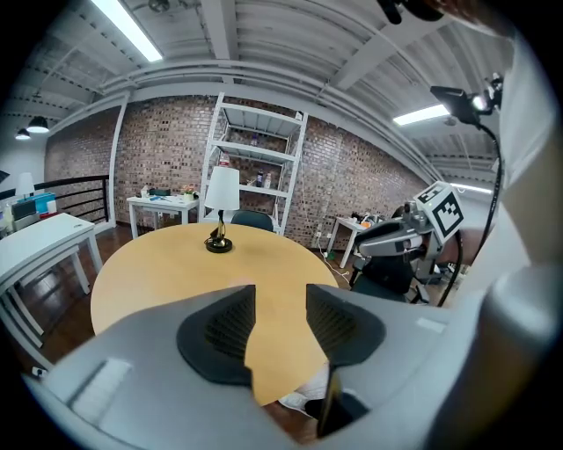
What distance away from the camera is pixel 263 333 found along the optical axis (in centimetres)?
27.5

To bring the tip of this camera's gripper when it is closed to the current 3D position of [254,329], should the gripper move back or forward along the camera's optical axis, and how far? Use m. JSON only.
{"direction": "forward", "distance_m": 0.172}

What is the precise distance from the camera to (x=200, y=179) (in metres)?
1.757

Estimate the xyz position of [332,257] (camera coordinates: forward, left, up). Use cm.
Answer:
(236.6, -95.3, -61.8)

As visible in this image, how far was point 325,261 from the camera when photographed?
7.348 feet

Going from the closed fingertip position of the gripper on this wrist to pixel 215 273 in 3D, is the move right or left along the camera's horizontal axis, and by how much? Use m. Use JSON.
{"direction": "left", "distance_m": 0.254}

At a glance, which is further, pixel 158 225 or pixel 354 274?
pixel 158 225

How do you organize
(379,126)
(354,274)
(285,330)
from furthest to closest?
1. (379,126)
2. (354,274)
3. (285,330)

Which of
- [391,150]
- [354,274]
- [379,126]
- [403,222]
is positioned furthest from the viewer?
[391,150]

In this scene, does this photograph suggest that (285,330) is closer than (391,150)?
Yes

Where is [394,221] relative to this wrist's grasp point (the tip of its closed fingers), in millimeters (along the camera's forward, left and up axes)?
(105, -212, 60)

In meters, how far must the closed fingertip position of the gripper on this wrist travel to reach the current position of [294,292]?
0.384

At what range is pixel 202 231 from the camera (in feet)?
2.443

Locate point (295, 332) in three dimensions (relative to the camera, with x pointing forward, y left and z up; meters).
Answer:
(0.291, -0.034, -0.285)

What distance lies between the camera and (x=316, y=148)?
1.952 meters

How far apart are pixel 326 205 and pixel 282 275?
2.006 meters

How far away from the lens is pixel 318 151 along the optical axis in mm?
1975

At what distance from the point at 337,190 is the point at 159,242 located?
96.25 inches

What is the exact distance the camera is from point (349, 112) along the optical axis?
1.610m

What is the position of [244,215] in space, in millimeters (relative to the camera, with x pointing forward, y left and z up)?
(1331, 382, 88)

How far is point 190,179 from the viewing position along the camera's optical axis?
1.719 m

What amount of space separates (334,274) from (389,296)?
109.3cm

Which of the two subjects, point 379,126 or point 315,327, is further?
point 379,126

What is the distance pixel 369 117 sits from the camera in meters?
1.575

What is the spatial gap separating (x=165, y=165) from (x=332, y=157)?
2.691 metres

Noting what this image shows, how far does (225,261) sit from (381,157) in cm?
323.2

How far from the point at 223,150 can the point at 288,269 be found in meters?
1.756
